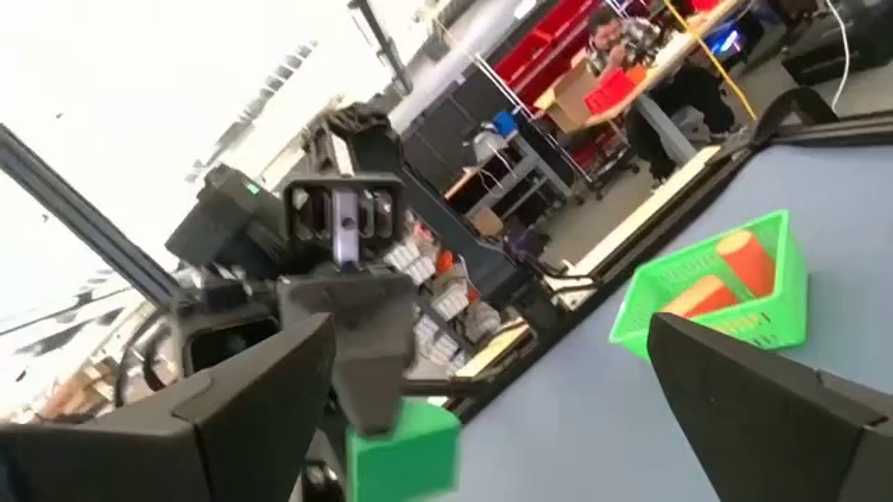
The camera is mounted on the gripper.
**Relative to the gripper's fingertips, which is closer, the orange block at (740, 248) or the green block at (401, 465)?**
The green block.

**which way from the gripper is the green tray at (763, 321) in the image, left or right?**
Right.

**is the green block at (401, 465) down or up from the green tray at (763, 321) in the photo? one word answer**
Down.

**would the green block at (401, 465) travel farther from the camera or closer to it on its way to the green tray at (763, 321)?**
Farther.

